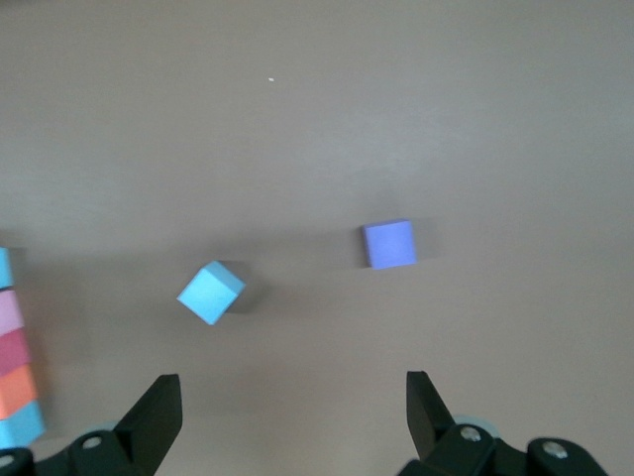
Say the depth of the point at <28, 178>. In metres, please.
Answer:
about 0.580 metres
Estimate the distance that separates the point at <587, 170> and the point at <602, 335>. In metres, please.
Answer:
about 0.262 metres
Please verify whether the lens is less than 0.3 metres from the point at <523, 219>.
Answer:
no
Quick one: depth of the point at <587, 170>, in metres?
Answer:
about 0.568 metres
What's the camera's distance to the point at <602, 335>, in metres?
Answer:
about 0.600 metres
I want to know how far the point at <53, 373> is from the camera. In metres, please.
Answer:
about 0.620 metres
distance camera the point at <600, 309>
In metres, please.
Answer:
about 0.595 metres
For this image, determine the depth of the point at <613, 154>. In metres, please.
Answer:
about 0.565 metres
